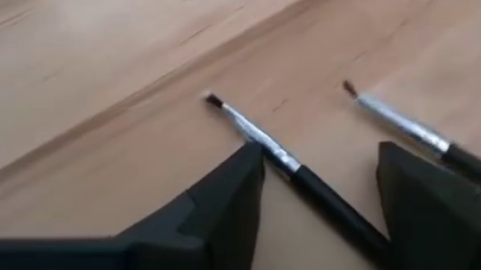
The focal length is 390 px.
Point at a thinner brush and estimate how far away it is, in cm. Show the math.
Position in the image: (344, 218)
Opposite edges: (208, 94), (389, 259)
Apparent span = sqrt((389 - 208)^2 + (259 - 94)^2) = 245 px
Real span ≈ 6.5 cm
Distance from the camera = focal length * real span / apparent span = 390 * 6.5 / 245 = 10.3 cm
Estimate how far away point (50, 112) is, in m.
0.111
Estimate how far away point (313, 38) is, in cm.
12.8
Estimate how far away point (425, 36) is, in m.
0.128
